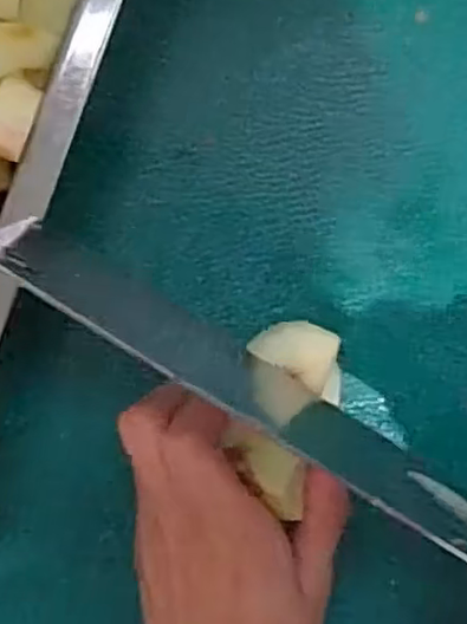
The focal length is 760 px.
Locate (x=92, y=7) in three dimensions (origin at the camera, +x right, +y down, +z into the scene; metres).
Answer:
(-0.046, -0.100, 0.243)

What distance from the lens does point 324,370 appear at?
0.896 feet

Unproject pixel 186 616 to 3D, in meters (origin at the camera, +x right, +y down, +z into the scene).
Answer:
(-0.015, 0.101, 0.270)

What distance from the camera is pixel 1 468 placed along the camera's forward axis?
13.15 inches

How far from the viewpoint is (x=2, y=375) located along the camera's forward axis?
332mm

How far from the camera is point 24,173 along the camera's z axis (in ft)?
0.82

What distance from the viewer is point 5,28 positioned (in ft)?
0.80

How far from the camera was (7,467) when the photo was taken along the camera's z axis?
335mm

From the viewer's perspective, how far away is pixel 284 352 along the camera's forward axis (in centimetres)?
27.6

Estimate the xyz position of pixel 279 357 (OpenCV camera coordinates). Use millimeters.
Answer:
(17, 15, 275)

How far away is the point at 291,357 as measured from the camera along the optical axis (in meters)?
0.28

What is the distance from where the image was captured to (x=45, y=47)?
247 millimetres
